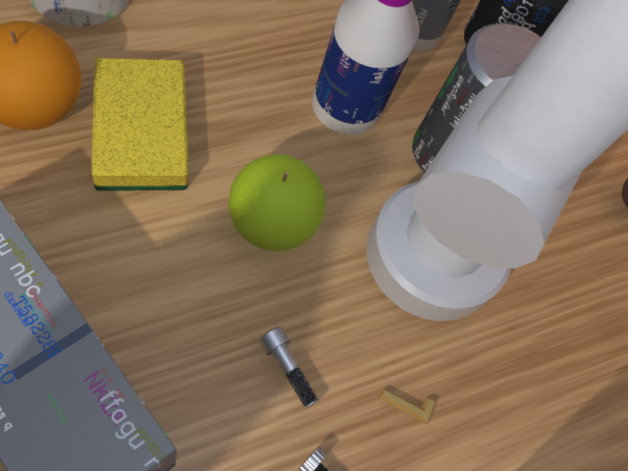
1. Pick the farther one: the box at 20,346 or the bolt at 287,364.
bolt
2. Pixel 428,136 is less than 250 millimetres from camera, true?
no
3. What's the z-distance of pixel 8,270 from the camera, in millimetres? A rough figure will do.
384
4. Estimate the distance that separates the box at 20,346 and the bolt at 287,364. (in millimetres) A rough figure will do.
168
